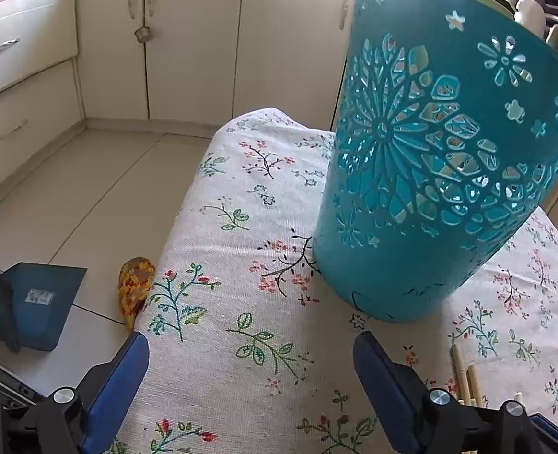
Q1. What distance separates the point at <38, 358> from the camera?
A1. 42.4 centimeters

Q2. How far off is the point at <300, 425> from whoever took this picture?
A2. 10.9 centimeters

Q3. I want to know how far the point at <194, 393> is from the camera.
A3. 11.0 centimeters

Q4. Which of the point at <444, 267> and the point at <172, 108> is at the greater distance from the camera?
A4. the point at <172, 108>

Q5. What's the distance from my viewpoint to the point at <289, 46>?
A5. 86.6 centimeters

